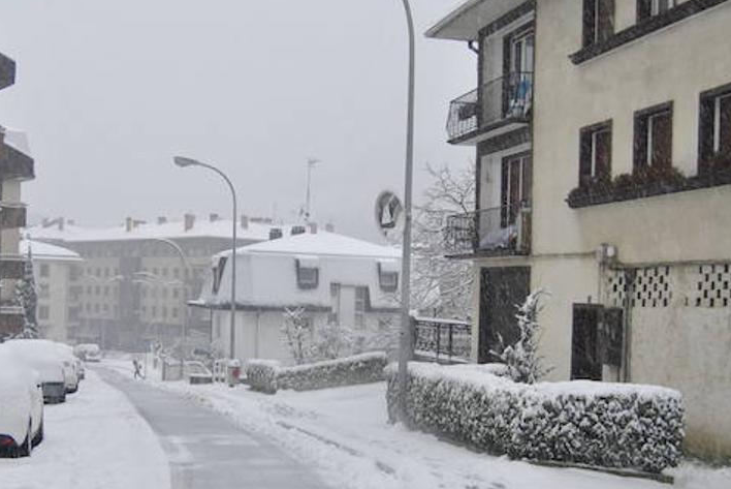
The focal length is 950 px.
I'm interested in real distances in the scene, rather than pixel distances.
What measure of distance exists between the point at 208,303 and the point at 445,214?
21.7 metres

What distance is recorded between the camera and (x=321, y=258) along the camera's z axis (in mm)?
58224

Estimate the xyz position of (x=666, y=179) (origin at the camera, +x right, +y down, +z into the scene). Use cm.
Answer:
(471, -99, 1549)

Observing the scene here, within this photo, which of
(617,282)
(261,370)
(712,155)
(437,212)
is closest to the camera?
(712,155)

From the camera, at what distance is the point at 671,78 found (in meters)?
16.0

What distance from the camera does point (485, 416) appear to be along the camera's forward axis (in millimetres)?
13300

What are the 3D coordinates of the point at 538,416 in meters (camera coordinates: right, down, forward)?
(2.19, 2.18, 12.12)

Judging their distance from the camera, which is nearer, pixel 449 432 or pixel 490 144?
pixel 449 432

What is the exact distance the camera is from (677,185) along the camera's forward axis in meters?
15.2

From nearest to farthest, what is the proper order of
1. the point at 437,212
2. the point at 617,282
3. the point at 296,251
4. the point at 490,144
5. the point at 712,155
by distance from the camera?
the point at 712,155
the point at 617,282
the point at 490,144
the point at 437,212
the point at 296,251

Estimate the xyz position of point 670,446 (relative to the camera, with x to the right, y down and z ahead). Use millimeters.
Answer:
(3716, 2469, 11747)

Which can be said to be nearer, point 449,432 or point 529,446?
point 529,446

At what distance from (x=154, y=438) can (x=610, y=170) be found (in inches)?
374

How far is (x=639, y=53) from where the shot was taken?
55.7 ft

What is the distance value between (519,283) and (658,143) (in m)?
6.10

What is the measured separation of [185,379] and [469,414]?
30.0 m

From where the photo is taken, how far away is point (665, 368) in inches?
611

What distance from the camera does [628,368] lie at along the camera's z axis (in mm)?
16599

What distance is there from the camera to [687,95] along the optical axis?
51.2 ft

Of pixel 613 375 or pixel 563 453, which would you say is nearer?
pixel 563 453

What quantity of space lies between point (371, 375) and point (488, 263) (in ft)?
23.3

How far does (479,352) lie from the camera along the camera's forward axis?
79.2 feet

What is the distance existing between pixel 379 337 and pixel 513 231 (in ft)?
72.2
